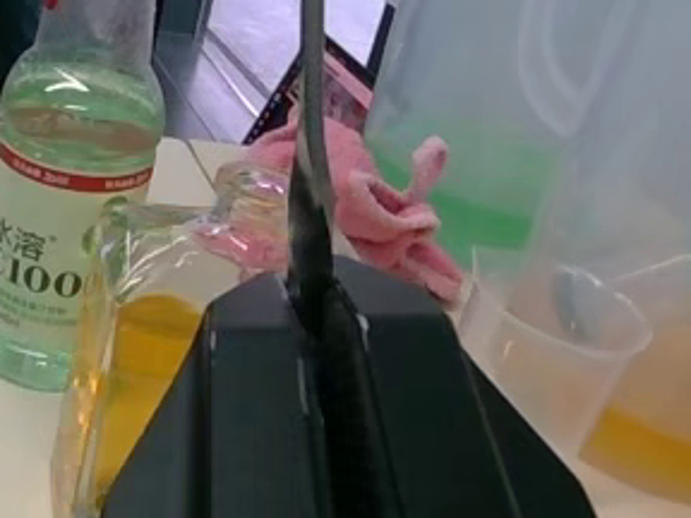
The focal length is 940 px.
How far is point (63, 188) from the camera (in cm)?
36.5
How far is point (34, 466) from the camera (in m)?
0.361
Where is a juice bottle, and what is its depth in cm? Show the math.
Pixel: (80, 116)
Endpoints: (1, 126), (151, 166)
Span in the image = sqrt((151 - 1)**2 + (166 - 126)**2) = 155 px
Physical span ~ 6.1 cm
Distance = focal length * physical span / span in the image = 940 * 6.1 / 155 = 37.0 cm
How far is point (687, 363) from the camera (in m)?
0.438
